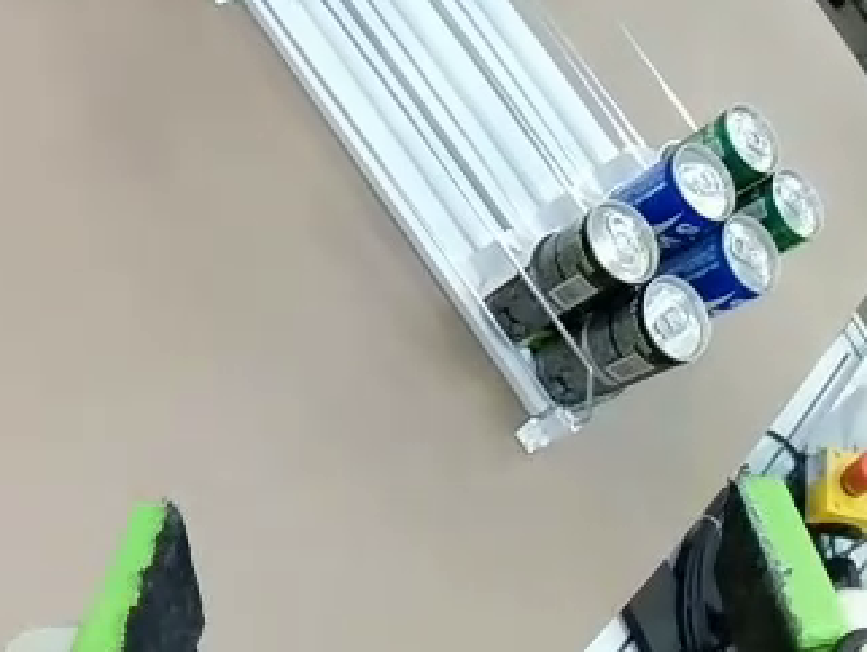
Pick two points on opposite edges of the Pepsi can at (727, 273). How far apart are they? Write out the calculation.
True size ≈ 4.7 cm
Endpoints: (707, 238), (745, 303)
Size in the image = √((745 - 707)² + (303 - 238)²) = 75 px
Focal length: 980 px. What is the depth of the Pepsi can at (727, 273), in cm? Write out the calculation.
Depth = focal length · true size / size in the image = 980 · 4.7 / 75 = 61.4 cm
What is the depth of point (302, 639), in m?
0.503
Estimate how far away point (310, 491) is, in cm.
54.0
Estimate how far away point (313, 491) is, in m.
0.540
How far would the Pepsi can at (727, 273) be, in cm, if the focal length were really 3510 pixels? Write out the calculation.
Depth = focal length · true size / size in the image = 3510 · 4.7 / 75 = 220.0 cm
